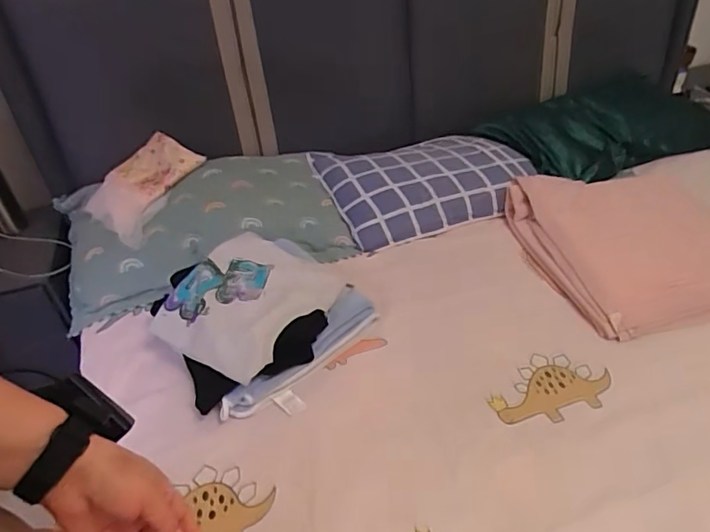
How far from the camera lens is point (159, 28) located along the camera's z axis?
1385 millimetres

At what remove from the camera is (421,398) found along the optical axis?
89.9 cm

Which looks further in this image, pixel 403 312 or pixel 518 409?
pixel 403 312

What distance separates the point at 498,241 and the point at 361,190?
36.3cm

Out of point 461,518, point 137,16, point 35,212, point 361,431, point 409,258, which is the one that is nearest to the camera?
point 461,518

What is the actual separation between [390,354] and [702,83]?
1.764m

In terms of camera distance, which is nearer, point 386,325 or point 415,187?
point 386,325

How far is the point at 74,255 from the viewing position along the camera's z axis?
1.205 metres

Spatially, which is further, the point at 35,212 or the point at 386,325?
the point at 35,212

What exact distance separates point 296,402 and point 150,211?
23.58 inches

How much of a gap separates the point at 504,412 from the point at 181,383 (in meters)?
0.585

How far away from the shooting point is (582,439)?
0.822 m

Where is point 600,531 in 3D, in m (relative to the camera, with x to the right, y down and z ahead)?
(0.341, 0.370, 0.704)

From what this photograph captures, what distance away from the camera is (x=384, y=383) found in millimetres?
927

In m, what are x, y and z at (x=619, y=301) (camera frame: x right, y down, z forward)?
(0.536, 0.073, 1.026)

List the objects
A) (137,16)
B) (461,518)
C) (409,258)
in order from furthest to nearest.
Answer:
1. (137,16)
2. (409,258)
3. (461,518)

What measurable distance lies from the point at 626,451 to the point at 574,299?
1.142 feet

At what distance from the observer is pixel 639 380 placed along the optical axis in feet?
2.983

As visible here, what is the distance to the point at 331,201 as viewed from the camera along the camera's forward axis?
1.294m

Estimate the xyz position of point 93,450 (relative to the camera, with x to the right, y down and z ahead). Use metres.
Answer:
(-0.203, 0.144, 0.394)

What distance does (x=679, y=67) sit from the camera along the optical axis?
1821 millimetres

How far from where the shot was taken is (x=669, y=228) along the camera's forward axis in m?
1.173

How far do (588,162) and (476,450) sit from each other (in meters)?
0.918
